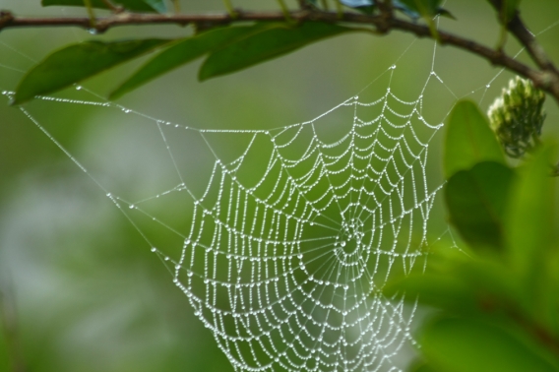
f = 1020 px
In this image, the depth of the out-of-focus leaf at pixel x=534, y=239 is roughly 0.324 m.
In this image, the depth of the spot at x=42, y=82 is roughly 0.466 m.
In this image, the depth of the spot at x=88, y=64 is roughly 0.470 m.
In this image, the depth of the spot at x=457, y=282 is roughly 0.331 m.
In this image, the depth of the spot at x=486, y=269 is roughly 0.320 m.
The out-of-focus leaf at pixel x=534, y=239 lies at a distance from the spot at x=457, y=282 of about 0.029 m.
